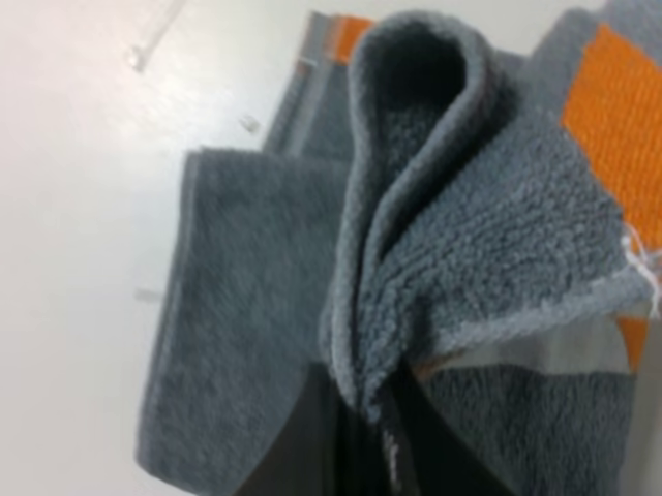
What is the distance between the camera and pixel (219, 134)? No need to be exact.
It's about 10 in away.
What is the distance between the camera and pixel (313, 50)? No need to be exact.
It's about 10 in away.
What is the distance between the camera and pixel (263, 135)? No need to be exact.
It's about 10 in away.
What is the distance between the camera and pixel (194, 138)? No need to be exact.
It's about 10 in away.
